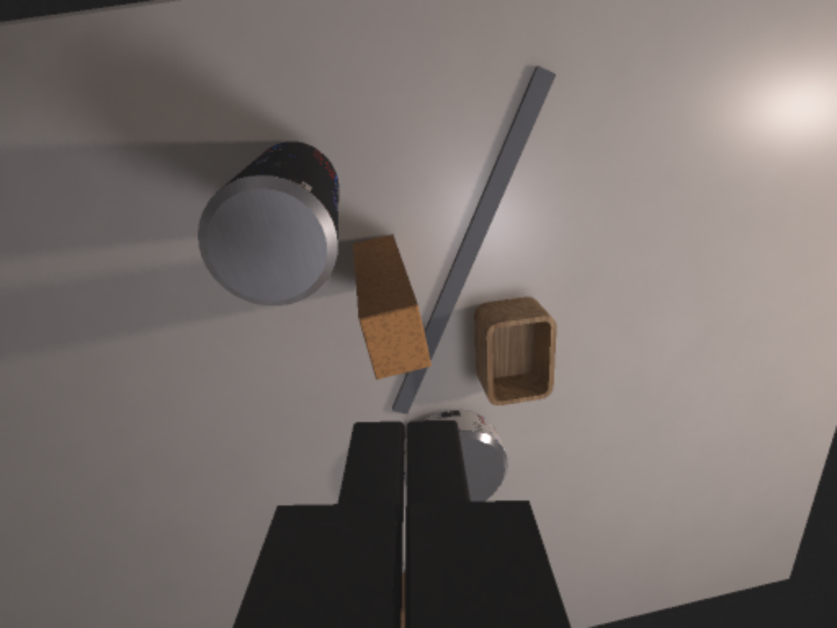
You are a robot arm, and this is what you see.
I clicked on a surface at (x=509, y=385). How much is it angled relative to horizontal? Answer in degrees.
89
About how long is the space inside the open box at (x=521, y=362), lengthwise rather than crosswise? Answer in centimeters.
6.2
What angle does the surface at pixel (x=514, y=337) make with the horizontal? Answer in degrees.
0
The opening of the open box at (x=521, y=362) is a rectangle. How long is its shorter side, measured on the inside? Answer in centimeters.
4.3
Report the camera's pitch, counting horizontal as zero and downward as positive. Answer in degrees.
63
